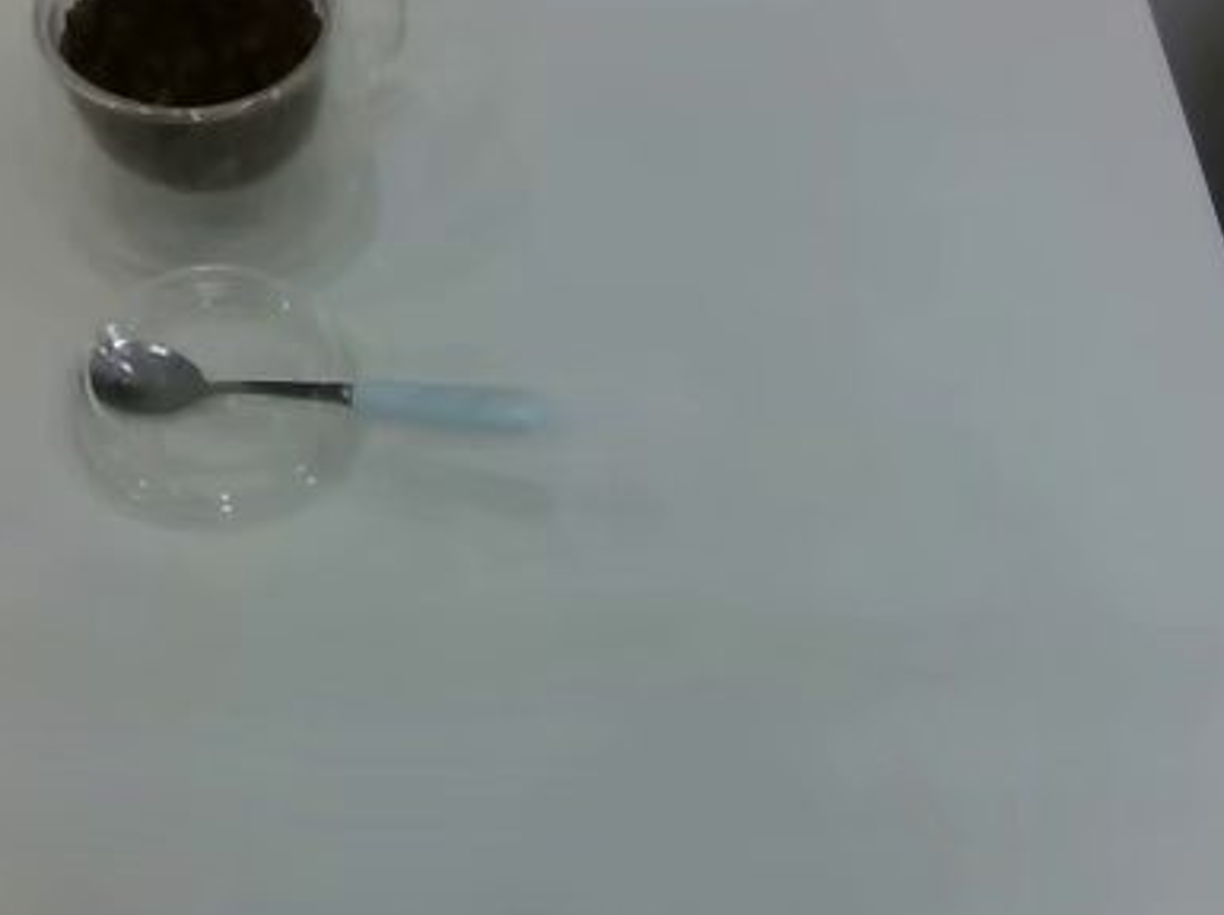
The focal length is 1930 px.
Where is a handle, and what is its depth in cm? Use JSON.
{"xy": [472, 408], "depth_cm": 57.5}
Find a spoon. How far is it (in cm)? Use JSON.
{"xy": [154, 379], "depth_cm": 57.5}
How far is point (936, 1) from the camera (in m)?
0.670
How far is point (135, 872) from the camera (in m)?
0.496
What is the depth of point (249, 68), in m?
0.561
